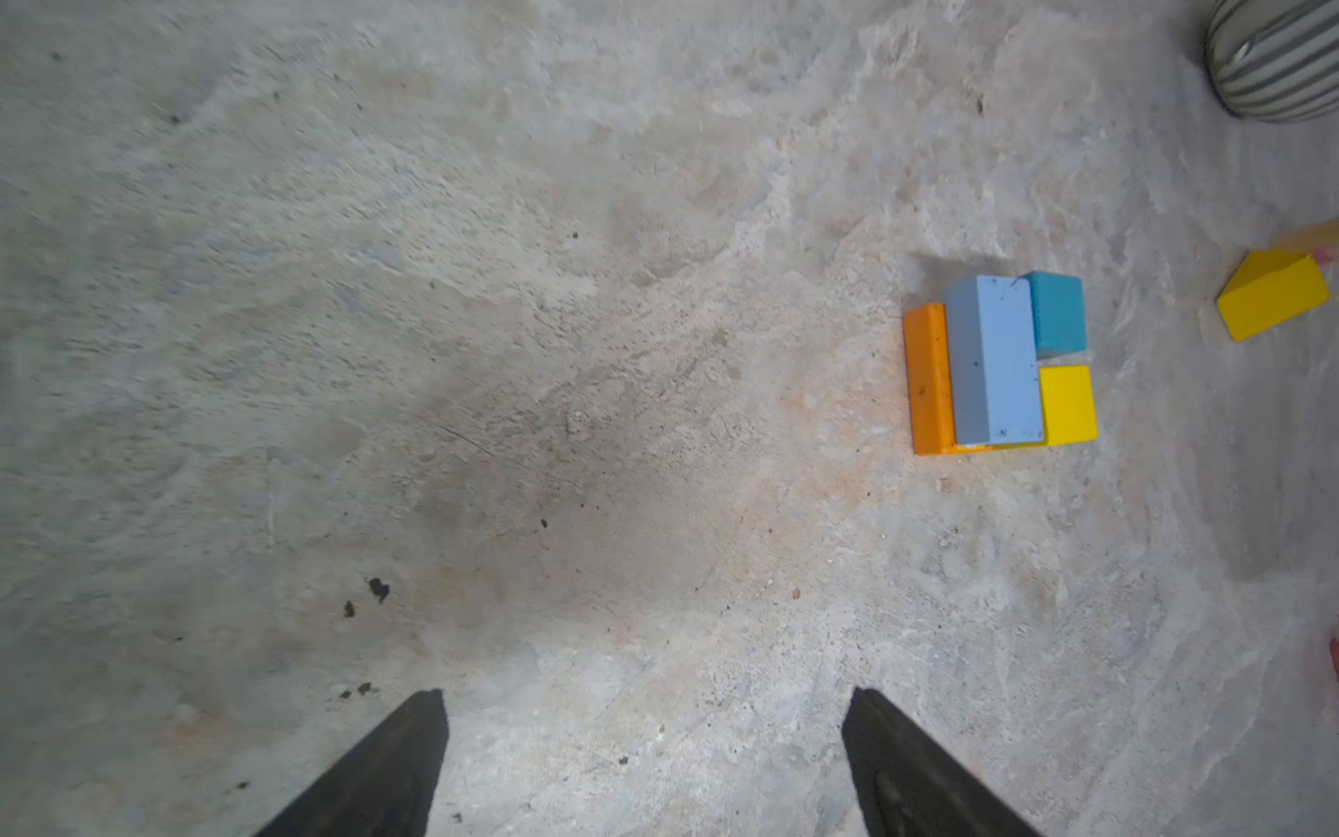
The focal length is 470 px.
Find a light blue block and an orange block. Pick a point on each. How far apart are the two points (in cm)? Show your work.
Light blue block: at (987, 303), depth ≈ 18.1 cm
Orange block: at (927, 321), depth ≈ 19.3 cm
Gap in the image plane ≈ 1.6 cm
Depth gap = 19.3 - 18.1 = 1.2 cm
Total distance = √(gap in the image plane² + depth gap²) = √(1.6² + 1.2²) = 2.0 cm
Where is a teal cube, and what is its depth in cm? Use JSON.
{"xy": [1057, 291], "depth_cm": 19.3}
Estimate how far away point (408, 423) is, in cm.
14.1
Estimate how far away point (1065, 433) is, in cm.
18.9
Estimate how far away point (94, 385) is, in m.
0.12
